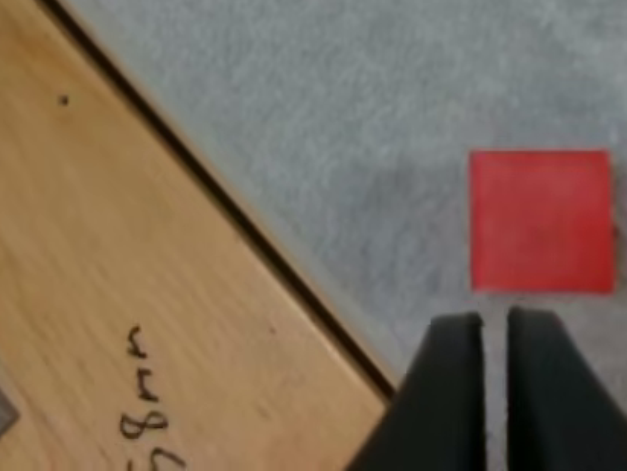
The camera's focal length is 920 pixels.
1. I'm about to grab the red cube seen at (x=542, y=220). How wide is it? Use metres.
0.039 m
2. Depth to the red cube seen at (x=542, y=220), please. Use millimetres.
249 mm
